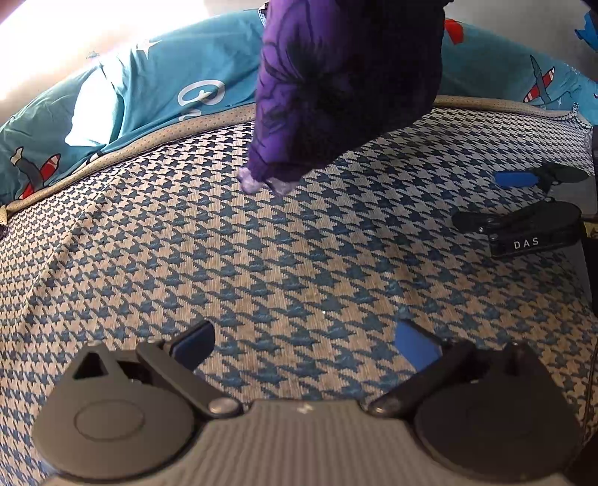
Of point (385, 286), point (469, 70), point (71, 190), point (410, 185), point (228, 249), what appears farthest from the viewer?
point (469, 70)

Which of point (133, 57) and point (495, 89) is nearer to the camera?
point (133, 57)

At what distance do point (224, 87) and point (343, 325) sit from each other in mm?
377

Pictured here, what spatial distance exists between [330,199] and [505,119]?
0.433 meters

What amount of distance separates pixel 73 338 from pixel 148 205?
0.547ft

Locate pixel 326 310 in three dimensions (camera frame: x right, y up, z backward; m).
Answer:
(0.015, -0.037, -0.198)

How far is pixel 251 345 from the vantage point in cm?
18.3

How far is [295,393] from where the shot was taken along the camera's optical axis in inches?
6.35

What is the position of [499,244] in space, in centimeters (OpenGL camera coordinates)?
(15.0, 1.1, -17.8)

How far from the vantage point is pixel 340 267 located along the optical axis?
0.220 metres

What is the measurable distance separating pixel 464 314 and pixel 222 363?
0.592 ft

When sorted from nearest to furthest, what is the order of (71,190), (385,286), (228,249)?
(385,286)
(228,249)
(71,190)

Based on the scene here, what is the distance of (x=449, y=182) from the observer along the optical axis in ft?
0.895

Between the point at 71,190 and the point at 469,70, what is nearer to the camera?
the point at 71,190

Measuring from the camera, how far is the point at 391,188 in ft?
0.884

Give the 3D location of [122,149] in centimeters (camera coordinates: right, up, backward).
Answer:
(-28.4, 17.0, -34.2)

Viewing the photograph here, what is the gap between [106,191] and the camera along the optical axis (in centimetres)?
29.0

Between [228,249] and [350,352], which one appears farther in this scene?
[228,249]

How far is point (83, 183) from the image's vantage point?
32.4 centimetres

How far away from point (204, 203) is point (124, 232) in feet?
0.321

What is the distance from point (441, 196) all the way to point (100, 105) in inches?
20.25

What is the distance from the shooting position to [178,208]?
268 millimetres

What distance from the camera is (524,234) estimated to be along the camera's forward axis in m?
0.166
